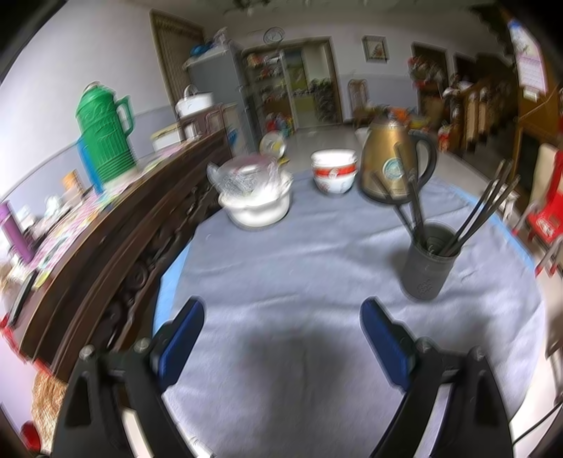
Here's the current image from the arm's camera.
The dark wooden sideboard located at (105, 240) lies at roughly 30.5 cm from the camera.
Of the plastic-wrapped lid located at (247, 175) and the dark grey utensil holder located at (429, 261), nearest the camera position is the dark grey utensil holder.
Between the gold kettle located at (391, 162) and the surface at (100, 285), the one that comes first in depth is the surface at (100, 285).
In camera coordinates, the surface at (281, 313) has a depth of 33.5 cm.
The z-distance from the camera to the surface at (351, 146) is 288.1 cm.
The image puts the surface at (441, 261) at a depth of 22.7 cm.
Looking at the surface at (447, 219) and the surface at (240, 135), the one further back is the surface at (240, 135).
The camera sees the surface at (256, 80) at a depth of 359.1 cm.
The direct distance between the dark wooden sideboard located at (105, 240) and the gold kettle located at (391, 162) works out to 62.9 cm.
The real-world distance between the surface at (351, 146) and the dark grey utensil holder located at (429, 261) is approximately 312.8 cm.
